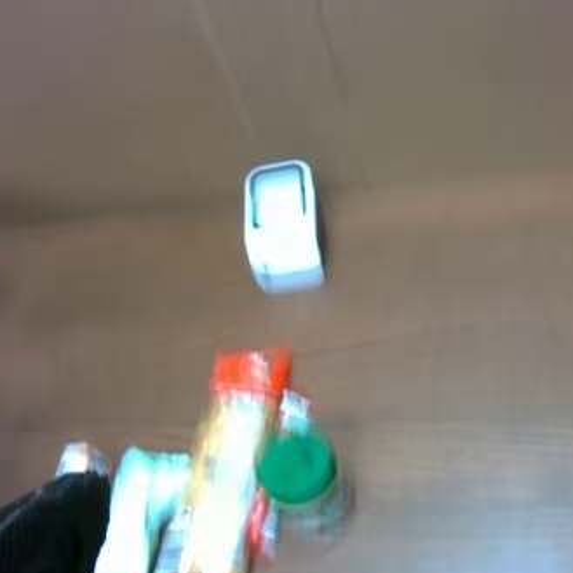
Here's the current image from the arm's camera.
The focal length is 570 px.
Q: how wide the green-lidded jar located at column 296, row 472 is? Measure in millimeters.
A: 58mm
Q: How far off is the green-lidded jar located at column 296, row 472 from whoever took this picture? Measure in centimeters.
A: 45.5cm
